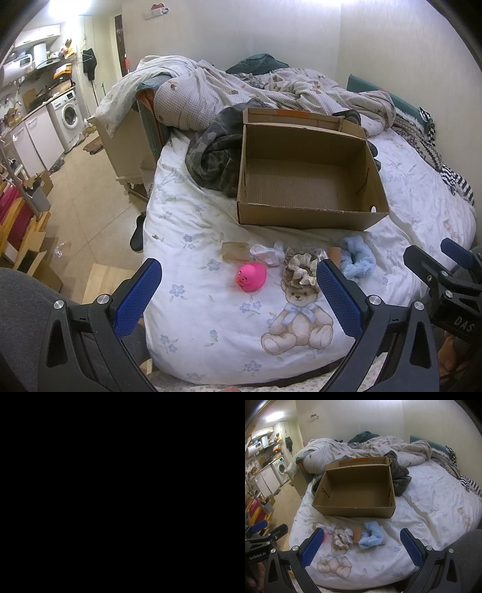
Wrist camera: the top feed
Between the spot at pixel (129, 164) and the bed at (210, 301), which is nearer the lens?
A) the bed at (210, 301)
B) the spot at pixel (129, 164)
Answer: A
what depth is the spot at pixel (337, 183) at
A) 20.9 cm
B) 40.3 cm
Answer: B
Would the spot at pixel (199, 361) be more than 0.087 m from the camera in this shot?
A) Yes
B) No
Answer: A
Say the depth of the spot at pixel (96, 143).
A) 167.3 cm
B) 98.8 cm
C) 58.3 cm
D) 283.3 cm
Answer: A
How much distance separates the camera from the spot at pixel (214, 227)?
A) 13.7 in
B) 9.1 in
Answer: A
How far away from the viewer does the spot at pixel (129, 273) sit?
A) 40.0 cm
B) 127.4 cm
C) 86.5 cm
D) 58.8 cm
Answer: D
